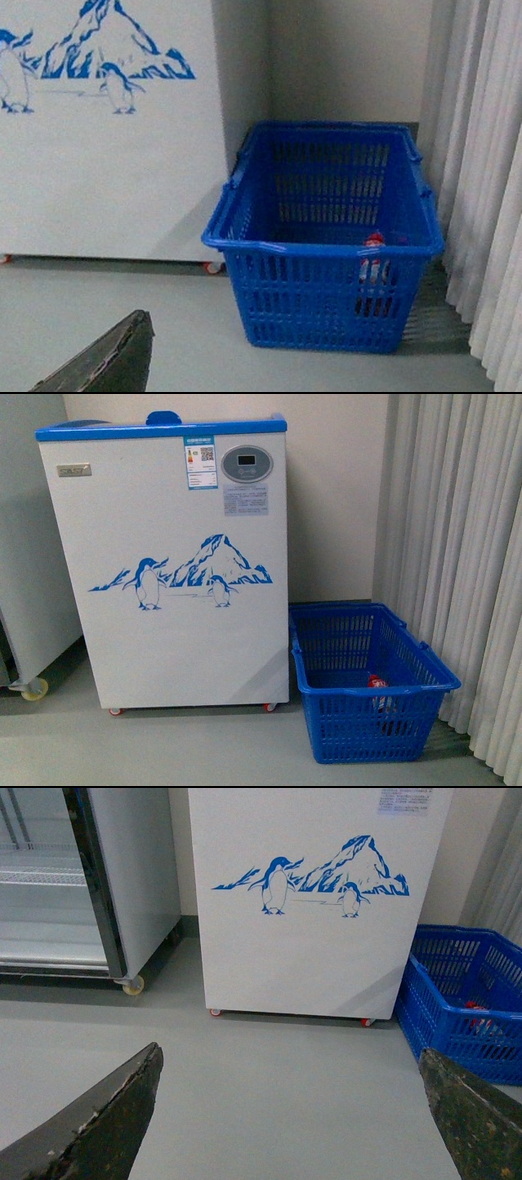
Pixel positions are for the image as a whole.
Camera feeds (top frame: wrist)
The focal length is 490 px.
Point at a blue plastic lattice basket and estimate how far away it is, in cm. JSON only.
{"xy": [308, 301], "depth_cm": 74.9}
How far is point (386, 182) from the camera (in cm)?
98.9
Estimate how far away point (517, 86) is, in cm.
58.2
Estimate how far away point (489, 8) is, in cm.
66.2
